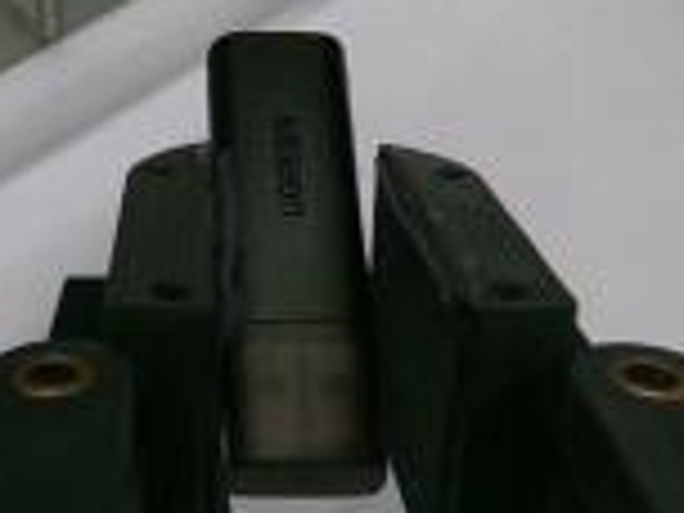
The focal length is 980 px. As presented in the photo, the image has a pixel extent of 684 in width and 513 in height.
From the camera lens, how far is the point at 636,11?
8.71 inches

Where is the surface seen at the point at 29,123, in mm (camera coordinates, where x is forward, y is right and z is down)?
(175, -58, -25)

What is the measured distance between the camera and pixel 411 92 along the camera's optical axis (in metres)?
0.197

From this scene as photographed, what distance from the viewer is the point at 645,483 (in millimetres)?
65

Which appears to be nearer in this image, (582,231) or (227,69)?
(227,69)

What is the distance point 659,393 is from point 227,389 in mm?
38

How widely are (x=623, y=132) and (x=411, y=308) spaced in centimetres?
12.6

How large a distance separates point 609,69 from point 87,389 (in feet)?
0.544

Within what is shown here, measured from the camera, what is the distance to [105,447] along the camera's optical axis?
0.210ft

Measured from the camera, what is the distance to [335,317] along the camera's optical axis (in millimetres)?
95

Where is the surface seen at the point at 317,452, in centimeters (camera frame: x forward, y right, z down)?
(8.9, -0.3, 1.8)

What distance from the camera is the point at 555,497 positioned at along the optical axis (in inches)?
3.17

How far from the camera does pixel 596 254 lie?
7.26 inches

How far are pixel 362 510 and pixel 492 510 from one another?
2.77 inches

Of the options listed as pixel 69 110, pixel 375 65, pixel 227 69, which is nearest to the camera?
pixel 227 69

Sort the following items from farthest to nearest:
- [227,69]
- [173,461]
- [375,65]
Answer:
[375,65], [227,69], [173,461]

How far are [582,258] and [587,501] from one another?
4.55 inches

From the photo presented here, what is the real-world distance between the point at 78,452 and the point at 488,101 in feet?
0.491

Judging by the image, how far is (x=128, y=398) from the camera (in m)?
0.069

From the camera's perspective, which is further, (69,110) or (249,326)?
(69,110)

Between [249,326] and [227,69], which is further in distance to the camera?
[227,69]

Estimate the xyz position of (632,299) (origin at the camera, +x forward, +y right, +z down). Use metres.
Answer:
(0.181, 0.051, 0.007)

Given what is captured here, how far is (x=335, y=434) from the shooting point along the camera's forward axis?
90 millimetres
